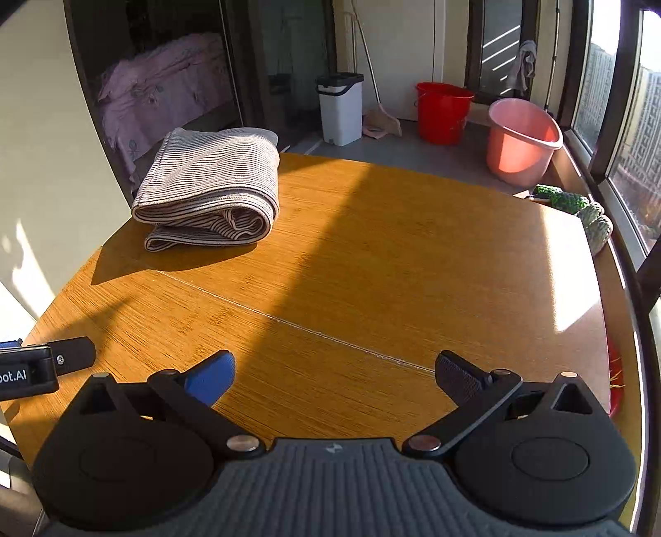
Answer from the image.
nearer item, the spot at pixel (x=421, y=156) vs the spot at pixel (x=176, y=145)	the spot at pixel (x=176, y=145)
distance from the spot at pixel (x=414, y=390) to the spot at pixel (x=251, y=310)	0.137 metres
the spot at pixel (x=286, y=229) depth value	0.304 metres
camera depth of the spot at pixel (x=477, y=329)	0.218 metres
closer to viewer the spot at pixel (x=414, y=390) vs the spot at pixel (x=199, y=119)	the spot at pixel (x=414, y=390)
spatial distance the spot at pixel (x=199, y=119) to the spot at pixel (x=421, y=156)	1.257 metres
the spot at pixel (x=251, y=310) z-depth	0.239 metres
